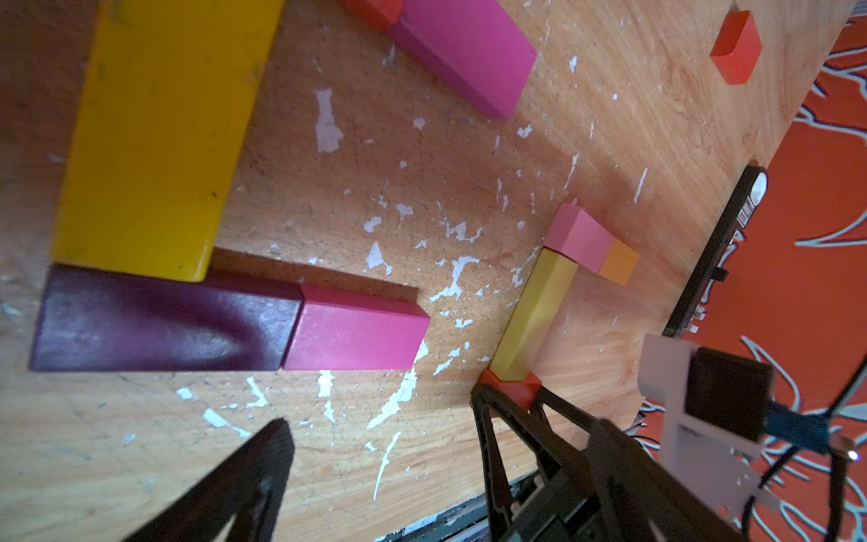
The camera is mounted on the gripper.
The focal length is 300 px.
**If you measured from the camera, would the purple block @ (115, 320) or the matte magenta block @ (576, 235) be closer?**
It's the purple block.

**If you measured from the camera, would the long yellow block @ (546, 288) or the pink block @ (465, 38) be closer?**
It's the pink block.

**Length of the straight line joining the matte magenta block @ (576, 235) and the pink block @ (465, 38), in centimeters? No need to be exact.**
They're about 13 centimeters apart.

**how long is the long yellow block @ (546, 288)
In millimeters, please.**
88 millimeters end to end.

